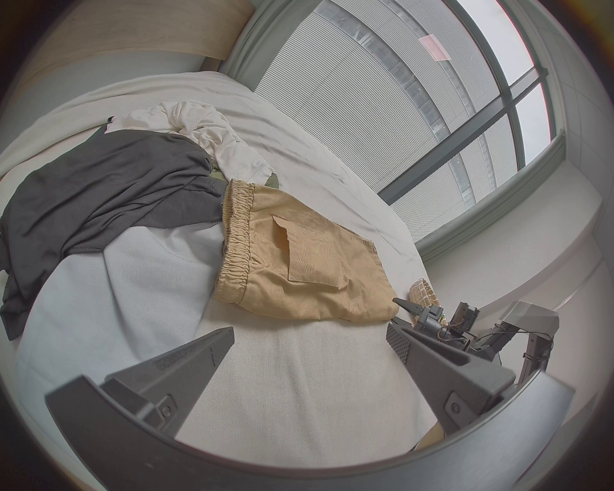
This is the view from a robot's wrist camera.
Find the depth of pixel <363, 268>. roughly 43.0 centimetres
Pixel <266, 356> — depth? roughly 17.8 centimetres
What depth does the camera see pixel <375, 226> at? roughly 69.9 centimetres
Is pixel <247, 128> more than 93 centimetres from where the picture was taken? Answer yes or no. no
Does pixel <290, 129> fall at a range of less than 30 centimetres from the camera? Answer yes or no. no
